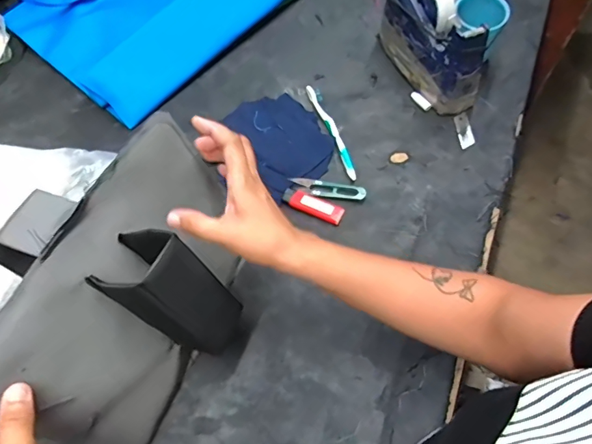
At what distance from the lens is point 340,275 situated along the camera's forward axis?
0.386 metres

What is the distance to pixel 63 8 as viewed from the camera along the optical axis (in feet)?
2.407

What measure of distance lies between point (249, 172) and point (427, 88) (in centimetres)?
36.2

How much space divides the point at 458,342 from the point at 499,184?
27.7 centimetres

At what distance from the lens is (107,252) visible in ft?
1.171

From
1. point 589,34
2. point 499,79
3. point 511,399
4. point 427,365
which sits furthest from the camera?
point 589,34

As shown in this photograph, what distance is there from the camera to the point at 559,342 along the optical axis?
29.7cm

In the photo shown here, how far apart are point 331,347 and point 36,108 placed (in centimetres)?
57.1

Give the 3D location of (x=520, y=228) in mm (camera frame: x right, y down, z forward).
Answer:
(728, 22, 1417)

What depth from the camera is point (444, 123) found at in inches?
24.56

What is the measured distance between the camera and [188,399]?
1.503 feet

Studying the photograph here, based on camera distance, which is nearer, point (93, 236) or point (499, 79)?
point (93, 236)

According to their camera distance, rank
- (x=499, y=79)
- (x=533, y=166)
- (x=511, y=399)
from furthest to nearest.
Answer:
(x=533, y=166) > (x=499, y=79) > (x=511, y=399)

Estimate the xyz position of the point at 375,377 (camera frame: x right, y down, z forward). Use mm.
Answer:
(84, 164, 459)

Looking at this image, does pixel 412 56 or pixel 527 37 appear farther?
pixel 527 37

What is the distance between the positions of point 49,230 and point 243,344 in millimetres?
242

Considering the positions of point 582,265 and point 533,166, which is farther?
point 533,166

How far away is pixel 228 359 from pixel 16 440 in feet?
0.757

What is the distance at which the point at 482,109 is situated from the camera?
0.641 meters

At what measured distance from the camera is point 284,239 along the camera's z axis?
0.378 metres

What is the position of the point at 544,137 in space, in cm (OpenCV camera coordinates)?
(91.3, -31.1, 159.9)

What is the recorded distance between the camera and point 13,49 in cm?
70.8

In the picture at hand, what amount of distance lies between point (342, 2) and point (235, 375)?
2.108 feet
